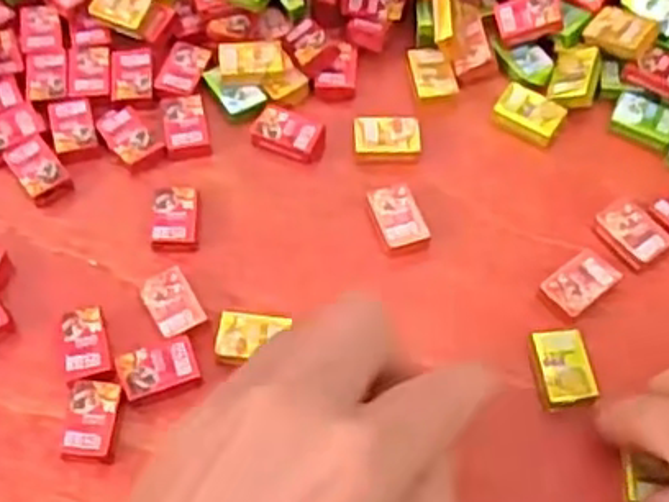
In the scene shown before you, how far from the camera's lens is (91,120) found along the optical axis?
1.187 feet

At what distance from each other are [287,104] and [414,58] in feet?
0.18

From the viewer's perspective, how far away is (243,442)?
223mm

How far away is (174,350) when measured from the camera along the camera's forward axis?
1.033 feet

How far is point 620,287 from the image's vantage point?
0.34 meters

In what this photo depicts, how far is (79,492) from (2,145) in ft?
0.45

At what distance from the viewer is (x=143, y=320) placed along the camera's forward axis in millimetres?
323

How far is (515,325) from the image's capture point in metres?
0.33

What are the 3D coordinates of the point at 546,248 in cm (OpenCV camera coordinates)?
(7.8, -0.1, 34.4)

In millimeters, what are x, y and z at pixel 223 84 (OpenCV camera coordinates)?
(-44, -65, 366)

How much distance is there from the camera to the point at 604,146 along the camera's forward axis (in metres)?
0.37

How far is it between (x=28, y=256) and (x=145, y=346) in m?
0.06

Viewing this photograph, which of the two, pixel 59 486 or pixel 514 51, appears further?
pixel 514 51

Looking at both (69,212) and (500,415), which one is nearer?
(500,415)

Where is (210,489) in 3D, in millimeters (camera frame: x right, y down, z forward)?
(-29, 56, 220)

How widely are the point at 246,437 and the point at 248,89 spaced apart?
18.4 centimetres

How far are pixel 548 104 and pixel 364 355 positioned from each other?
16.3 cm

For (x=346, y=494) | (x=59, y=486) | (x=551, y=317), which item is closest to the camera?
(x=346, y=494)

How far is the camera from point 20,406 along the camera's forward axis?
311 mm

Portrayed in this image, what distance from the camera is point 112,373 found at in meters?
0.31

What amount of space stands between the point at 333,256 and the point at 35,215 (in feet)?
0.37

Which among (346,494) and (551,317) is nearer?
(346,494)

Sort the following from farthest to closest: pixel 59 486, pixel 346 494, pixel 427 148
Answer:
pixel 427 148, pixel 59 486, pixel 346 494
